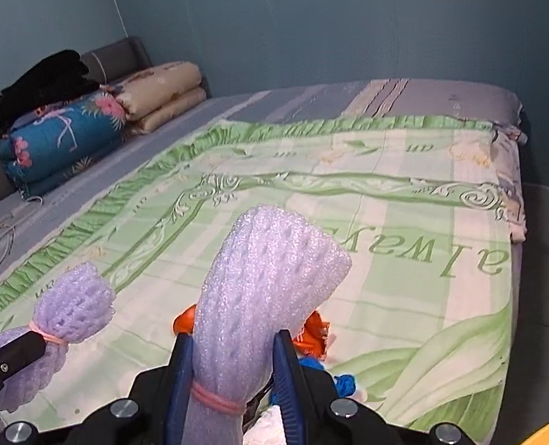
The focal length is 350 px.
Operator: Which is more close to camera, the spot at pixel 489,255 or the spot at pixel 444,52?
Robot: The spot at pixel 489,255
Operator: For the spot at pixel 437,138 and the spot at pixel 297,408, which is farther from the camera?
Robot: The spot at pixel 437,138
Operator: How far is the spot at pixel 173,276 from where the picture was taken? Use centimetres.
Robot: 61.2 centimeters
Operator: The spot at pixel 416,80 or the spot at pixel 367,203: which one is nearer the camera?
Robot: The spot at pixel 367,203
